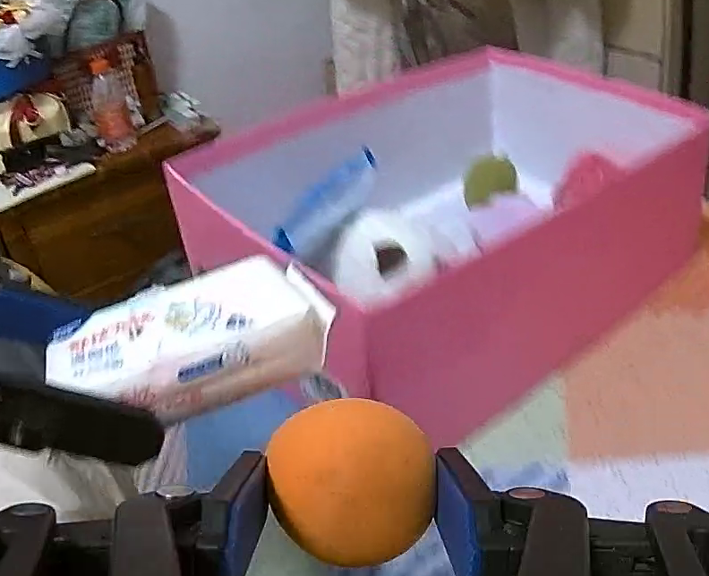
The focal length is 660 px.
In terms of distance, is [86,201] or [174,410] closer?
[174,410]

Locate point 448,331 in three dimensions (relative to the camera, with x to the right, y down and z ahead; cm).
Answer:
(3.9, 1.8, 27.5)

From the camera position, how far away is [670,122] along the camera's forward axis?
1.301 ft

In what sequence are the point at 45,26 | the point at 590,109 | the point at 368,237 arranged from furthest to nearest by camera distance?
1. the point at 45,26
2. the point at 590,109
3. the point at 368,237

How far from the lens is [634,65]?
1238 millimetres

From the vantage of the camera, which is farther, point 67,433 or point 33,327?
point 33,327

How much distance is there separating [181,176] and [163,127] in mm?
922

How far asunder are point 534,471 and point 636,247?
0.463ft

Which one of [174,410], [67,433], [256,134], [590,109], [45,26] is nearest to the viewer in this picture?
[67,433]

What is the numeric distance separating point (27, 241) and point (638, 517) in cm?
111.2

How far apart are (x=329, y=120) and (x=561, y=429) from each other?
0.821 ft

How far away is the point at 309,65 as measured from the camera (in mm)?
1656

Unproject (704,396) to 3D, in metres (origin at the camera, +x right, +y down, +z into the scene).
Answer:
(0.193, 0.058, 0.328)

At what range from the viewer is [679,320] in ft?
1.25

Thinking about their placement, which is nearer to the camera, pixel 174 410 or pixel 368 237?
pixel 174 410

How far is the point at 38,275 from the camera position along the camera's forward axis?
44.58 inches

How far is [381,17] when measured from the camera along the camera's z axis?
1047mm

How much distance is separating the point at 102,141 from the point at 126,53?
0.26 metres

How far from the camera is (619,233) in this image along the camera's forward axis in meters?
0.33

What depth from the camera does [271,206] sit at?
17.18 inches

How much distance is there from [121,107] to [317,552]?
3.845 feet

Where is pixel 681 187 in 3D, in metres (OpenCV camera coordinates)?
(0.196, -0.062, 0.364)

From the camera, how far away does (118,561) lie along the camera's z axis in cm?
7.6
